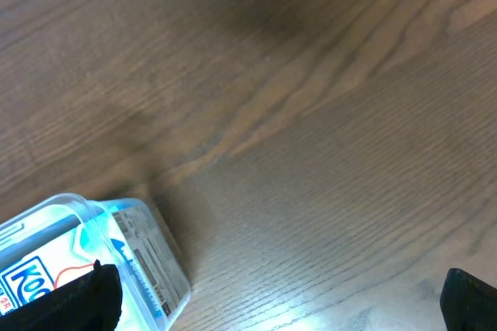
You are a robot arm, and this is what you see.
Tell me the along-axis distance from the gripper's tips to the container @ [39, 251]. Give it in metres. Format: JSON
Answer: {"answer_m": 0.152}
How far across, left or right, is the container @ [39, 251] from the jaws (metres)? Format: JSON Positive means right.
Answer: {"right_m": -0.209}
